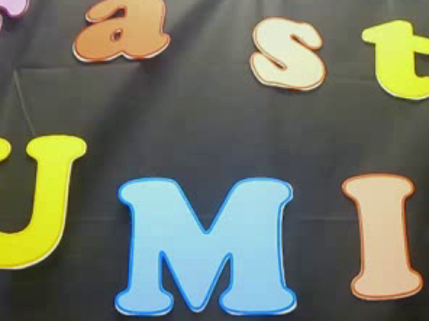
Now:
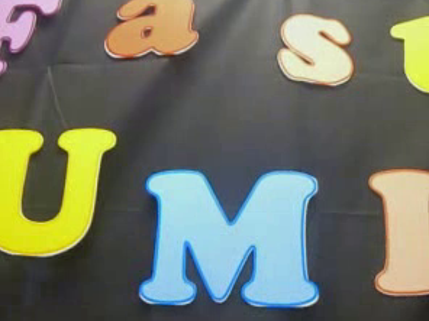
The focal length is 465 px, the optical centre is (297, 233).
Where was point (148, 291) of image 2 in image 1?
[124, 302]
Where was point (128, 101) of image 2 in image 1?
[98, 107]
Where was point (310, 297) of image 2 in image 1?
[288, 304]
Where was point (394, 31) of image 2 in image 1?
[366, 34]
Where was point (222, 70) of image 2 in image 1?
[193, 74]
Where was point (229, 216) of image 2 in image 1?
[205, 224]
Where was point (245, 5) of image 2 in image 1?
[217, 7]
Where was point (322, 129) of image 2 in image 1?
[295, 134]
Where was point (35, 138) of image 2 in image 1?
[2, 145]
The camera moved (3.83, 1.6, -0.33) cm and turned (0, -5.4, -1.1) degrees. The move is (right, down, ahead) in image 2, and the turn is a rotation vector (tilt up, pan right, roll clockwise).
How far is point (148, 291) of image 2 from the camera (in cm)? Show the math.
Same point in image 1: (124, 302)
Lens distortion: too large to triangulate
Depth ≈ 91.2 cm
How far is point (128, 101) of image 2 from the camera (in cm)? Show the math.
Same point in image 1: (98, 107)
Lens distortion: too large to triangulate
Depth ≈ 97.7 cm
